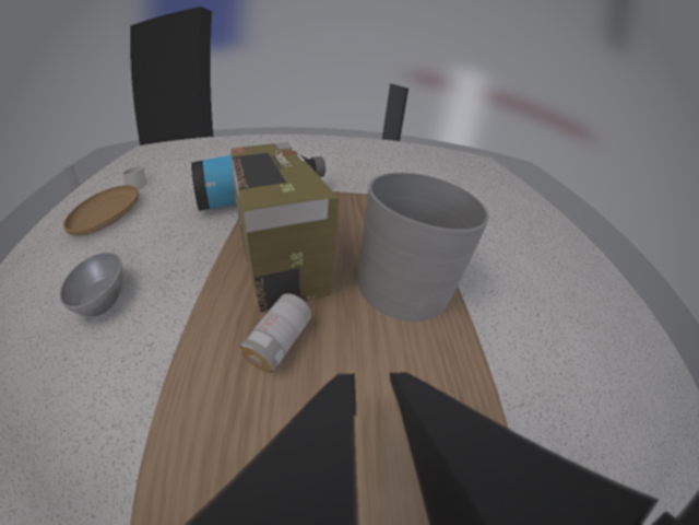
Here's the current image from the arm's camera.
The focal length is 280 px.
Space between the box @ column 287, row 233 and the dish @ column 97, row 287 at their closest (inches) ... 4.7
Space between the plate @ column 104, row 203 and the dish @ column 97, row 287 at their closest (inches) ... 3.8
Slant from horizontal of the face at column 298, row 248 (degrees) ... 90
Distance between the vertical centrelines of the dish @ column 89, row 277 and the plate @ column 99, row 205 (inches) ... 7.8
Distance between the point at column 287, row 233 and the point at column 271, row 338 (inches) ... 2.6
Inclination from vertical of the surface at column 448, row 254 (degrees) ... 2
